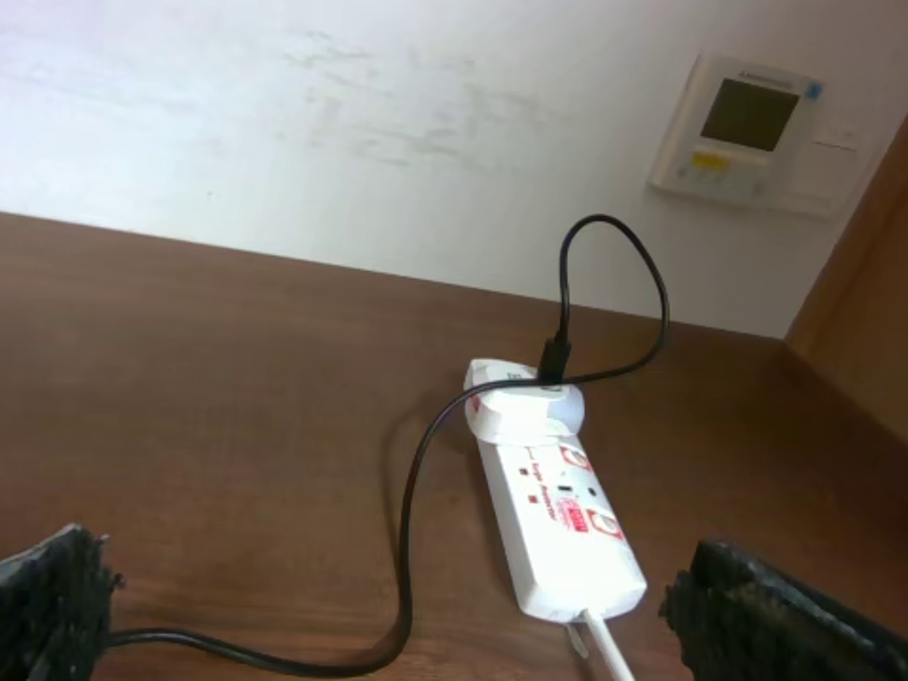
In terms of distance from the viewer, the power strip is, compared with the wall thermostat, closer.
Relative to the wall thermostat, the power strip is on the left in the image.
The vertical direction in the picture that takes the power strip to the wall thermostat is up.
